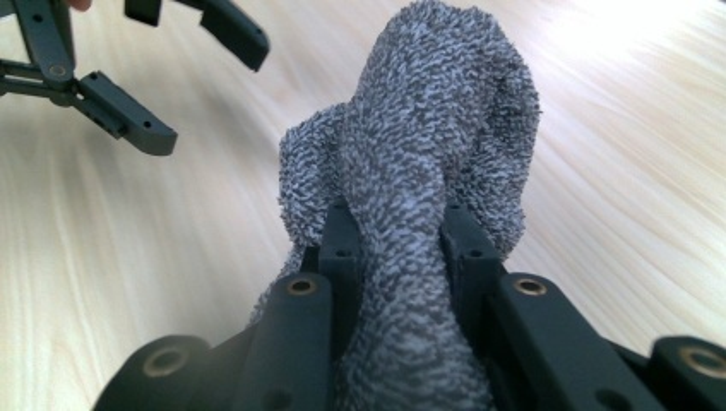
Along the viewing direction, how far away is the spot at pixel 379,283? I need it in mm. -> It's roughly 73mm from the lens.
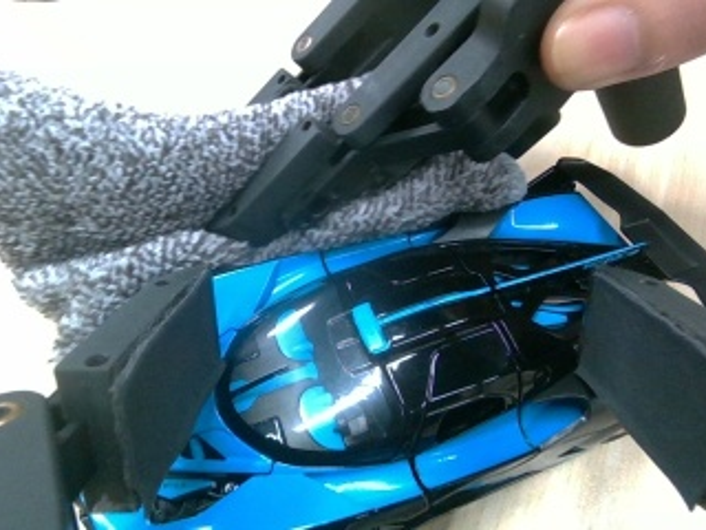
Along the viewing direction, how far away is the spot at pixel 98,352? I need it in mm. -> It's roughly 61mm from the lens.
